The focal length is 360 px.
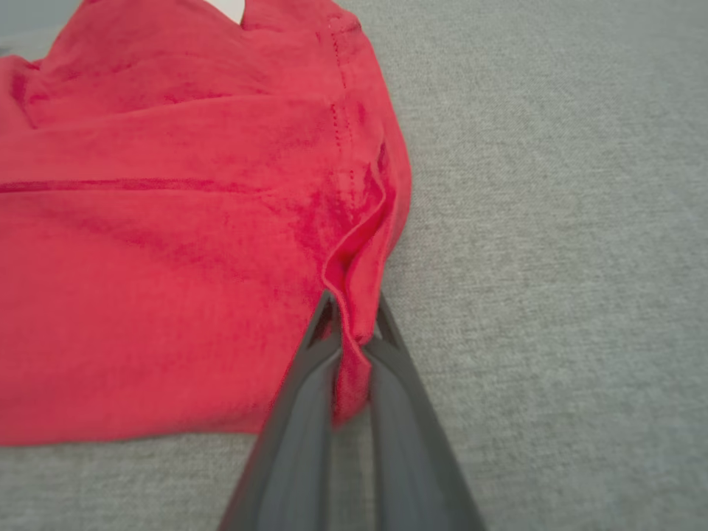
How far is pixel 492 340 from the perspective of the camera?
0.10m

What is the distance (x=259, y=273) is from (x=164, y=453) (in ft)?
0.17

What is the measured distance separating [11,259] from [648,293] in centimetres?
19.3

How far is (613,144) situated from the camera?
5.50 inches

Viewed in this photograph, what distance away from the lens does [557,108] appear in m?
0.15

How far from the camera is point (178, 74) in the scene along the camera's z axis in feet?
0.47

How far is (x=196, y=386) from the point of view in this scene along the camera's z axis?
0.09 meters

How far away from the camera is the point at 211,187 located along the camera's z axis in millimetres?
122

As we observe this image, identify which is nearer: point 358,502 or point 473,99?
point 358,502

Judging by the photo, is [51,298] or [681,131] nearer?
[51,298]

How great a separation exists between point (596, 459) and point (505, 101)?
0.441ft

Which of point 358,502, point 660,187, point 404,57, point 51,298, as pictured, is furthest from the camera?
point 404,57

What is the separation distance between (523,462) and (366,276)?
2.23 inches

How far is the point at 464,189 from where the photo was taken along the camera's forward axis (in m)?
0.13

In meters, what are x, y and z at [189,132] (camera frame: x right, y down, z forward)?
(-0.060, -0.049, 0.129)

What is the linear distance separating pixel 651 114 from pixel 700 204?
5.0cm

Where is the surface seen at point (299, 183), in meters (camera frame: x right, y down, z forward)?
(-0.018, -0.028, 0.122)

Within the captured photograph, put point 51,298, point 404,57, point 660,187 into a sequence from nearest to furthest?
point 51,298
point 660,187
point 404,57

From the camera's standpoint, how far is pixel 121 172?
0.393 ft

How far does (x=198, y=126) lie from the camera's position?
0.13m

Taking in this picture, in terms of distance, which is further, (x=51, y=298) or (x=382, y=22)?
(x=382, y=22)

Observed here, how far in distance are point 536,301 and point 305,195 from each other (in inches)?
3.04

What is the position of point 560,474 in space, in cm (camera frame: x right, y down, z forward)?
(4.7, 4.8, 8.3)
